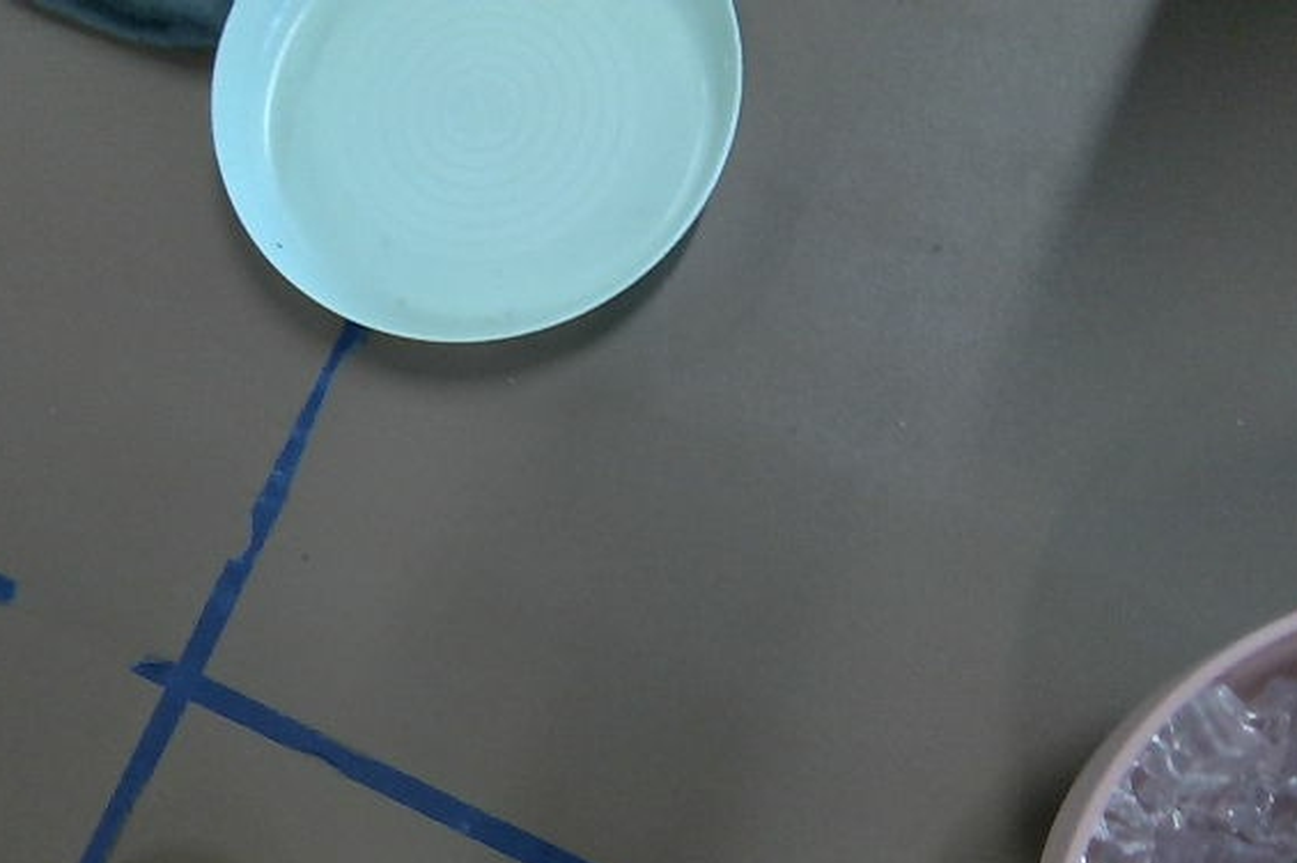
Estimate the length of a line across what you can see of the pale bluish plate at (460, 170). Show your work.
Physical size ≈ 17.6 cm
Edge pixels: (221, 170), (719, 170)
Size in the image = 719 - 221 = 498 px
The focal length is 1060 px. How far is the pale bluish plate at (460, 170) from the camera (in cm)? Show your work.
Depth = focal length × physical size / size in the image = 1060 × 17.6 / 498 = 37.5 cm
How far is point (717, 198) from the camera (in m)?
0.373
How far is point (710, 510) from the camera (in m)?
0.360
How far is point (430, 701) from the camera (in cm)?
36.2
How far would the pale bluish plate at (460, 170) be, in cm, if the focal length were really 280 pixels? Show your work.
Depth = focal length × physical size / size in the image = 280 × 17.6 / 498 = 9.9 cm
